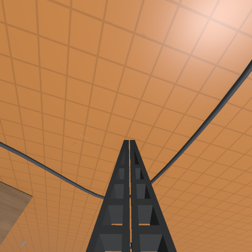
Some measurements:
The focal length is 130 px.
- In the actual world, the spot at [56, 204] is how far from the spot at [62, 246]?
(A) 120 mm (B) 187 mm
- B
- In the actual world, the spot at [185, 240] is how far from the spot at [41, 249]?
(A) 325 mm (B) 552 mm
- A
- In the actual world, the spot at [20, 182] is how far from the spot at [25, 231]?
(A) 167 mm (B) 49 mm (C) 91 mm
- A
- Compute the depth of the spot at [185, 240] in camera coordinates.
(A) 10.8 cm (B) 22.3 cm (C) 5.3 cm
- B
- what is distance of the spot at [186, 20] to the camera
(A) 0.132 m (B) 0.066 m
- B
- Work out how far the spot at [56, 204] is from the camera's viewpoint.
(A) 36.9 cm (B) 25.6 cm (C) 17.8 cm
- C
